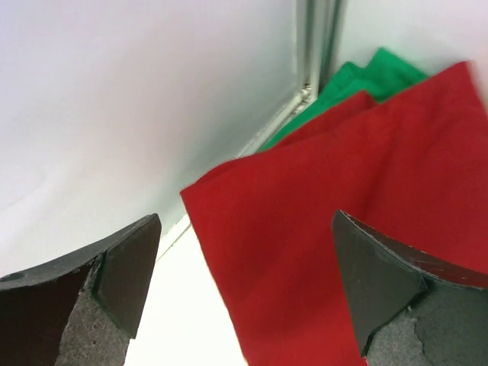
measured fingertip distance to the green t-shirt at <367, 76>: 19.5 centimeters.
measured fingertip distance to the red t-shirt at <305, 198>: 9.8 centimeters.
